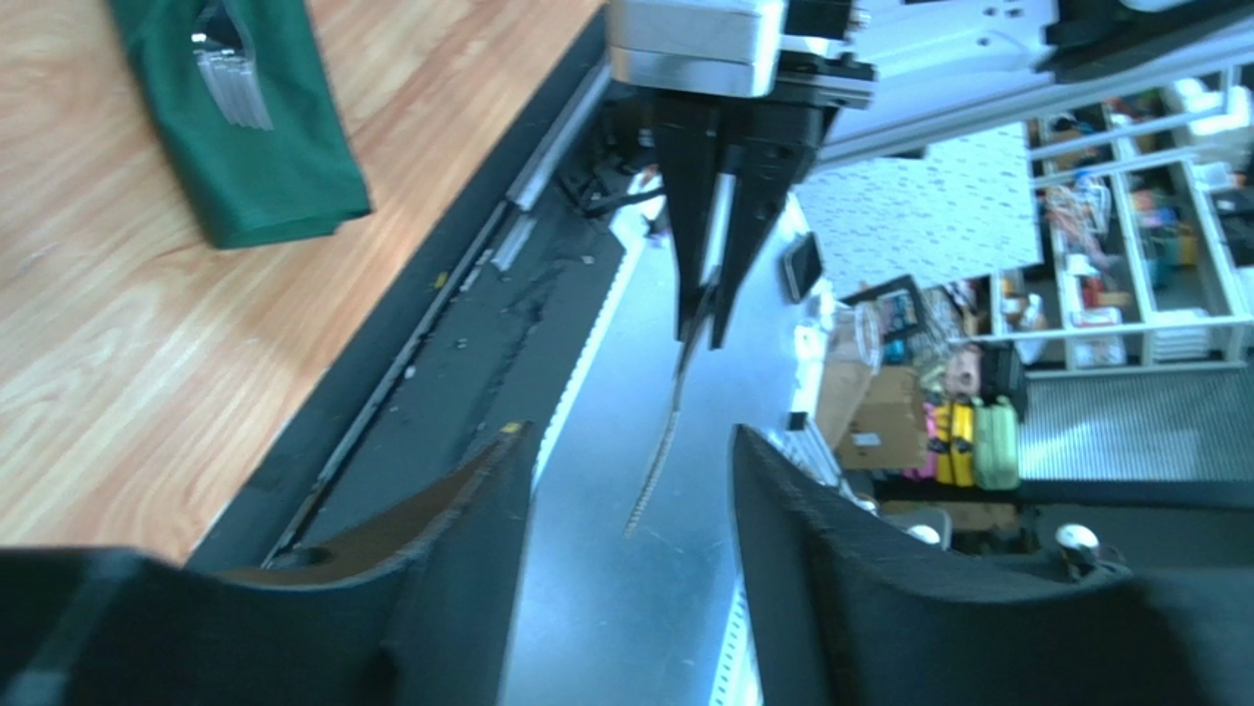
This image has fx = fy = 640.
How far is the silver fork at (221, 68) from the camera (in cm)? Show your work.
Real span ≈ 2.5 cm
Opposite edges: (202, 73), (255, 60)
Apparent span = sqrt((255 - 202)^2 + (73 - 60)^2) = 55 px
Distance from the camera = focal length * real span / apparent span = 640 * 2.5 / 55 = 29.1 cm
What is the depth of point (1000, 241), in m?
2.432
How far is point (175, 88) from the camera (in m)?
0.276
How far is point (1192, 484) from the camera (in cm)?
327.1
